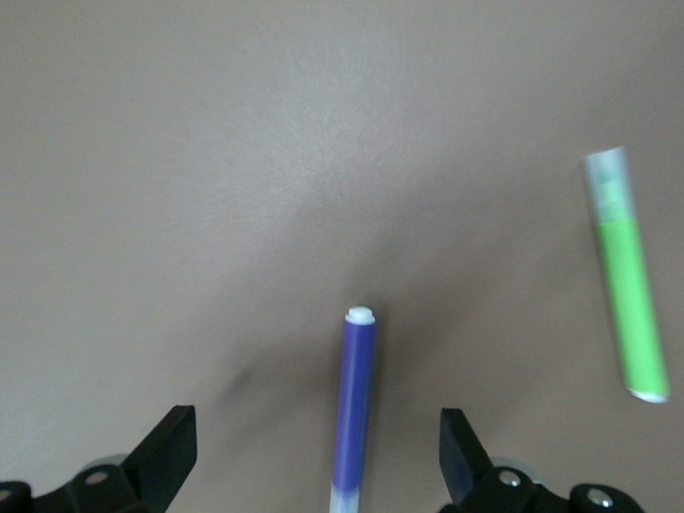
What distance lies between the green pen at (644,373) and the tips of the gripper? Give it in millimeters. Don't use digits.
One hundred seventy-six millimetres

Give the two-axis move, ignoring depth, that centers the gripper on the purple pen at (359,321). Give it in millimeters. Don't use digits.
Right: seventeen millimetres, up: twenty-nine millimetres

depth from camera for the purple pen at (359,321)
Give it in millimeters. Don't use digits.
Two hundred five millimetres

